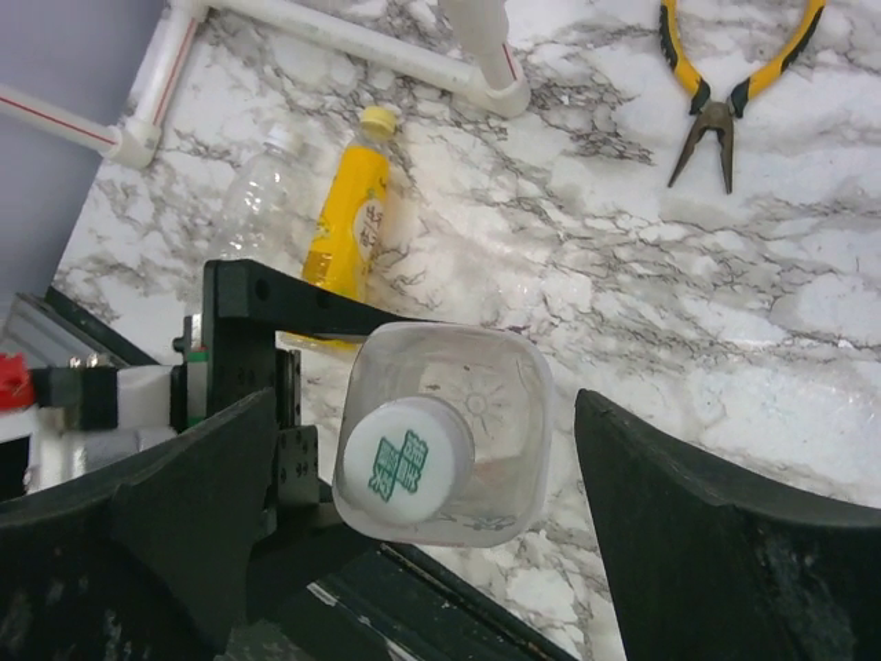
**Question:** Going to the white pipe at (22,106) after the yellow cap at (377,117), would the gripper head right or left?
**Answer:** left

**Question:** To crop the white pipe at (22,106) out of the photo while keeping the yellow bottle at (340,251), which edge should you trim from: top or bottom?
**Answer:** top

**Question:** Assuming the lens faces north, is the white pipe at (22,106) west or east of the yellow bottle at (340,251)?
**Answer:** west

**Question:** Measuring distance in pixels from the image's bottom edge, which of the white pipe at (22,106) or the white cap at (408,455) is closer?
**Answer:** the white cap

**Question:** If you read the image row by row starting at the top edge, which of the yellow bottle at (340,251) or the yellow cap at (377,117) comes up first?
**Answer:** the yellow cap

